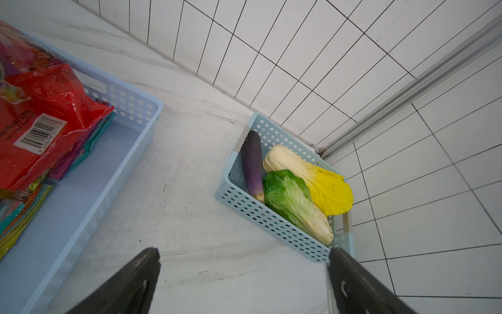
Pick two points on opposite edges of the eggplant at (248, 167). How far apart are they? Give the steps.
Real size ~ 4.2 cm
Edges: (242, 168), (261, 166)
Size in pixels = sqrt((261 - 242)**2 + (168 - 166)**2) = 19 px
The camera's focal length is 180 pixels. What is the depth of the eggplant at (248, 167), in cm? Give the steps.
Distance = focal length * real size / size in pixels = 180 * 4.2 / 19 = 39.8 cm
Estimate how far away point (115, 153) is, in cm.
30.6
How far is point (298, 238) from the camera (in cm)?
33.3
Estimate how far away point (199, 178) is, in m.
0.358
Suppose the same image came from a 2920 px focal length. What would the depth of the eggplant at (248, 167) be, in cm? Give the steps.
Distance = focal length * real size / size in pixels = 2920 * 4.2 / 19 = 645.5 cm
